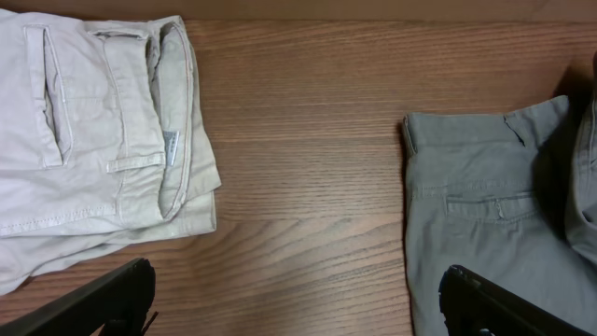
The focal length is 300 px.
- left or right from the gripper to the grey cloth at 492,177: right
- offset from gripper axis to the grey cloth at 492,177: 226 mm right; 93 mm down
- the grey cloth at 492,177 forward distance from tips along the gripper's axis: 242 mm
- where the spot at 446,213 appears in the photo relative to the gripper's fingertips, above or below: above
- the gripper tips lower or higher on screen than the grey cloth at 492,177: lower
